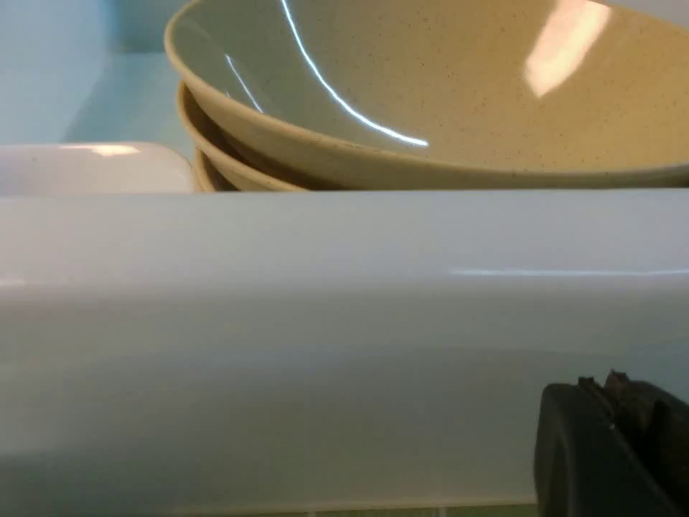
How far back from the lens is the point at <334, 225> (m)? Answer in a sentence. In this image, the depth of the point at <334, 225> is roughly 0.126 metres.
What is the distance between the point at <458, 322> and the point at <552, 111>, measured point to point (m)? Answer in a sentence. Measured in 3D, the distance from the point at <458, 322> to the point at <552, 111> is 0.217 metres.
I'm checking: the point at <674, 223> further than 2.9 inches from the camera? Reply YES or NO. YES
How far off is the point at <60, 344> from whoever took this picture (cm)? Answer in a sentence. The range from the camera to the point at <60, 344> is 12.3 centimetres.
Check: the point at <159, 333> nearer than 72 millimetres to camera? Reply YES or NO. NO
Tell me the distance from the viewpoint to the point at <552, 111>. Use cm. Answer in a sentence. Looking through the camera, the point at <552, 111> is about 31.2 centimetres away.
